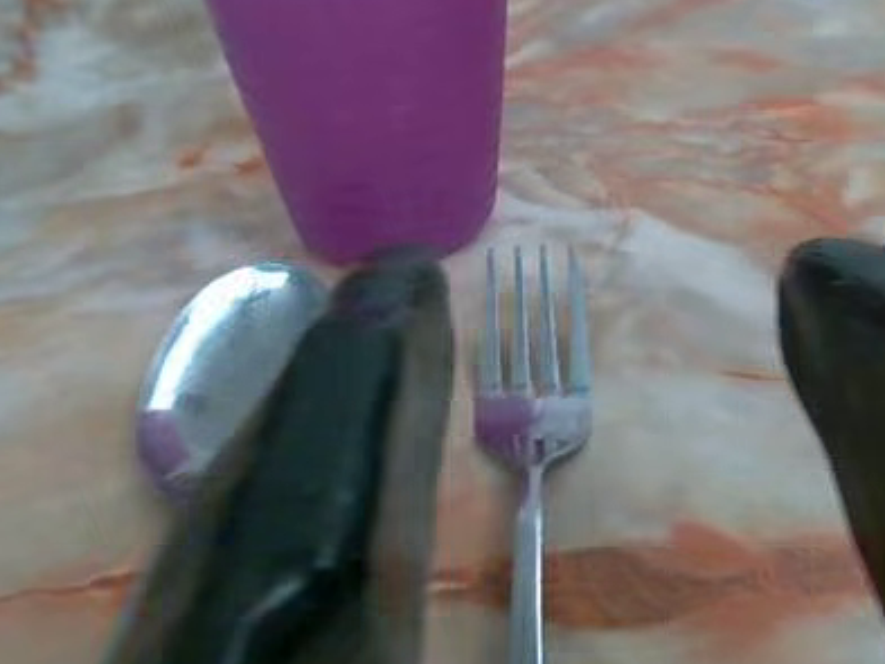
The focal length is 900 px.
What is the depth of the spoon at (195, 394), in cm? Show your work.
Physical size ≈ 4.9 cm
Edges: (146, 468), (284, 262)
Size in the image = sqrt((284 - 146)^2 + (468 - 262)^2) = 248 px
Depth = focal length * physical size / size in the image = 900 * 4.9 / 248 = 17.8 cm
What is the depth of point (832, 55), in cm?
32.3
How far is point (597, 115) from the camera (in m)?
0.294
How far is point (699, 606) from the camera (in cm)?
14.0
